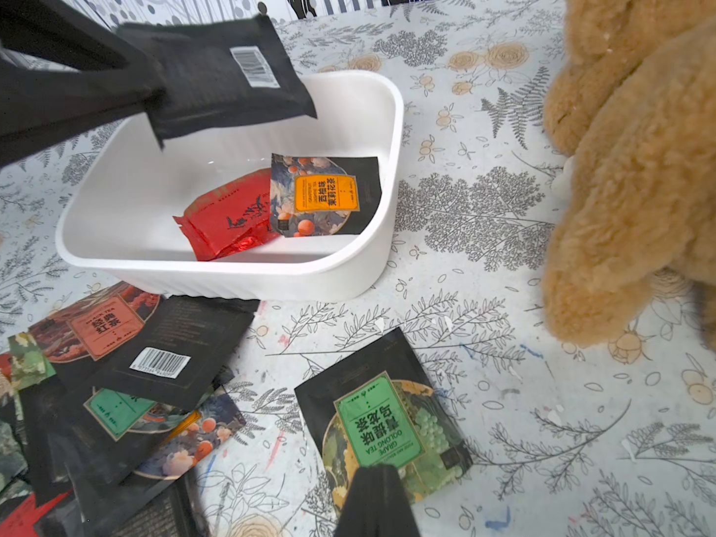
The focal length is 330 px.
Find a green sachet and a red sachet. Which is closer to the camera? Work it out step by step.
Green sachet: pixel (382, 418), depth ≈ 19.6 cm
Red sachet: pixel (224, 220), depth ≈ 25.4 cm
Compare the depths: 19.6 < 25.4
Closer to the camera: green sachet
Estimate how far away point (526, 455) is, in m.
0.179
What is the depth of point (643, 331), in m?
0.194
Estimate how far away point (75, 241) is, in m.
0.236
